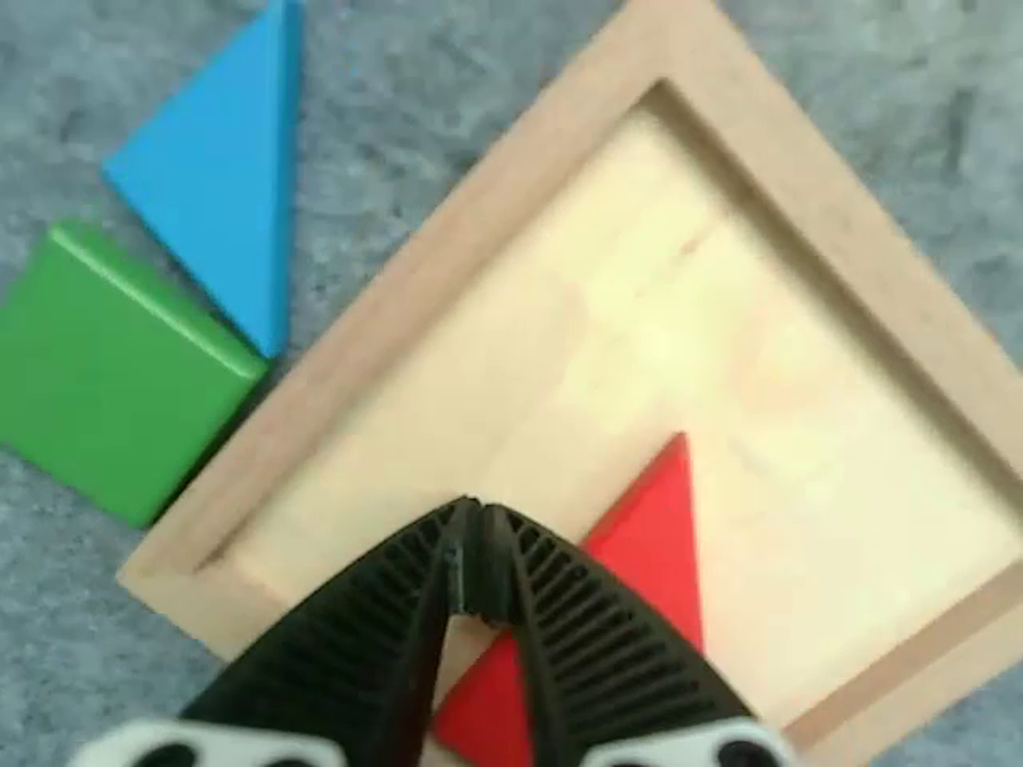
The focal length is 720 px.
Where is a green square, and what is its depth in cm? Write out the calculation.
Position in the image: (122, 379)
Edges: (38, 464), (169, 284)
Apparent size = √((169 − 38)² + (464 − 284)²) = 223 px
Actual size ≈ 3.5 cm
Depth = focal length × actual size / apparent size = 720 × 3.5 / 223 = 11.3 cm
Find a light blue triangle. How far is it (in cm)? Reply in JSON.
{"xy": [208, 168], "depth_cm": 9.6}
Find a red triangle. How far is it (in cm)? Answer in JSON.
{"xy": [644, 539], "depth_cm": 11.1}
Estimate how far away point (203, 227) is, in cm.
9.8
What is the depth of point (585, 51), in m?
0.09
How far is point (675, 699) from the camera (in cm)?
8.2
